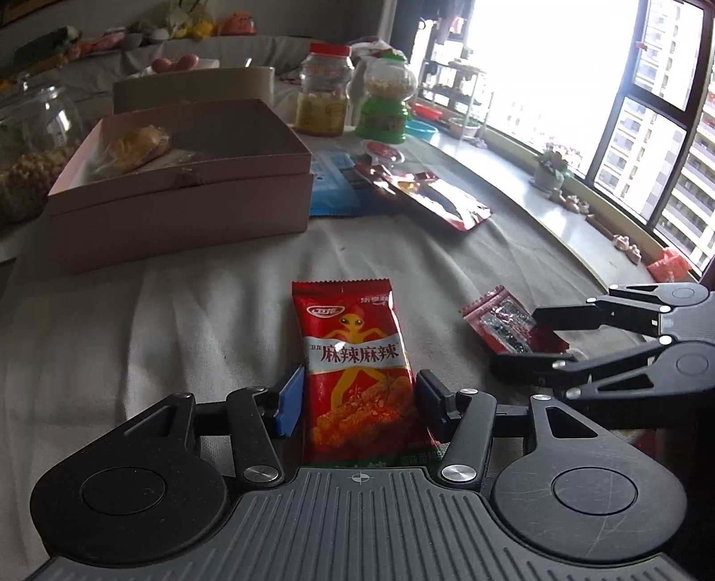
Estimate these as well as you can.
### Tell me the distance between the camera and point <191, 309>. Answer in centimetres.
18.2 centimetres.

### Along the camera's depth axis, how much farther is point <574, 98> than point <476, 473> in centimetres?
196.2 centimetres.

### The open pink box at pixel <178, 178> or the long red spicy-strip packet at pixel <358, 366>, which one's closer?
The long red spicy-strip packet.

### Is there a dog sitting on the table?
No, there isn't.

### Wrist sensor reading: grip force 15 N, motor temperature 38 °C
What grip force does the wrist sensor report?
15 N

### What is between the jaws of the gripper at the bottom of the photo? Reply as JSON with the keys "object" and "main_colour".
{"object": "snack packet", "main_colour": "red"}

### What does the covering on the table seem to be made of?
Fabric or cloth

